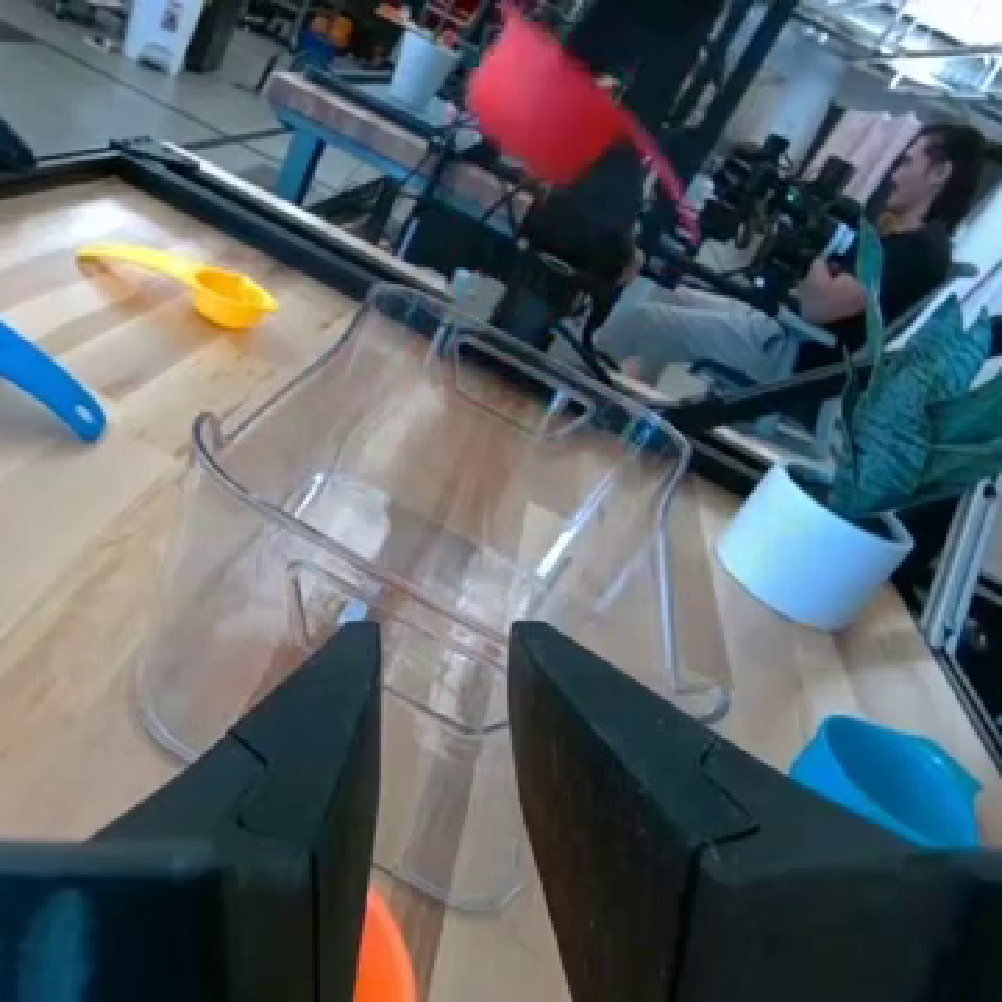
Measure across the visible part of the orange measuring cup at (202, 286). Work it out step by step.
Real span ~ 10.8 cm
Edge pixels: (115, 245), (263, 316)
Apparent span = sqrt((263 - 115)**2 + (316 - 245)**2) = 164 px
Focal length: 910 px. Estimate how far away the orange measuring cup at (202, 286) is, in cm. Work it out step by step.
Depth = focal length * real span / apparent span = 910 * 10.8 / 164 = 59.9 cm
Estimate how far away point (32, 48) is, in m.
4.708
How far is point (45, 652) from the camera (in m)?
0.308
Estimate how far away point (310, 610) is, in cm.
25.2
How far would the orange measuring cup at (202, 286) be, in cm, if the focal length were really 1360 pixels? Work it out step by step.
Depth = focal length * real span / apparent span = 1360 * 10.8 / 164 = 89.6 cm
